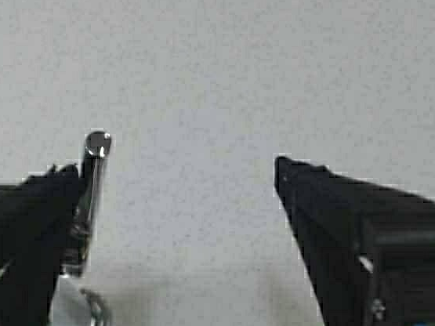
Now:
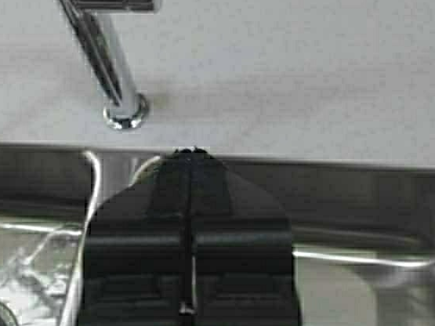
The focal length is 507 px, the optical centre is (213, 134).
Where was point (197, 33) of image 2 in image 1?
[122, 190]
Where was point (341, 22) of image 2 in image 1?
[332, 155]
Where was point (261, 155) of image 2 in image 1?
out of view
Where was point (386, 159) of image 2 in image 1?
out of view
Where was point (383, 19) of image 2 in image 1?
[393, 146]
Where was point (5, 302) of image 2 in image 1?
out of view
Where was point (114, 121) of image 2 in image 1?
out of view
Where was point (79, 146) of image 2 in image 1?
out of view
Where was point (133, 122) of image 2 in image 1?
out of view
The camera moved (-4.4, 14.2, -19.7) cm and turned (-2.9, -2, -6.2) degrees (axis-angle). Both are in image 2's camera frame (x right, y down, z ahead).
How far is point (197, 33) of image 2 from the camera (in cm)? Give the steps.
Same point in image 1: (122, 190)
Lens distortion: small
With the camera's turn undone = (122, 190) rotated by (2.9, 2, 6.2) degrees = (136, 155)
Shift in y = 155 - 33 = 122 px
Pixels from centre = 155 - 134 = 21 px
Depth = (focal length * move down - pixels from centre * move ahead) / shift = (507 * 14.2 - 21 * (-19.7)) / 122 = (7199.4 - (-413.7)) / 122 = 7613.1 / 122 = 62.4 cm
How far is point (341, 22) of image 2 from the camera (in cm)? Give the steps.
Same point in image 1: (332, 155)
Lens distortion: small
With the camera's turn undone = (332, 155) rotated by (2.9, 2, 6.2) degrees = (349, 143)
Shift in y = 143 - 22 = 121 px
Pixels from centre = 143 - 134 = 9 px
Depth = (focal length * move down - pixels from centre * move ahead) / shift = (507 * 14.2 - 9 * (-19.7)) / 121 = (7199.4 - (-177.3)) / 121 = 7376.7 / 121 = 61.0 cm
